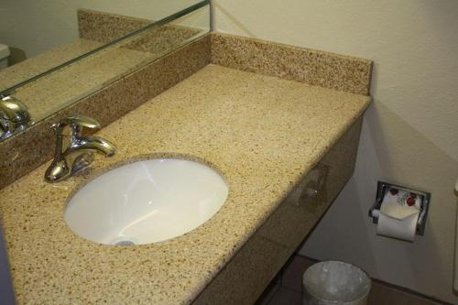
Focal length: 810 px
the white trash can at pixel (335, 284) range from camera - 2.33 m
real distance the undermount sink at pixel (146, 202) to the white toilet paper roll at pixel (398, 226) - 0.69 m
the chrome toilet paper holder at pixel (419, 193) farther than the undermount sink at pixel (146, 202) by - 0.29 m
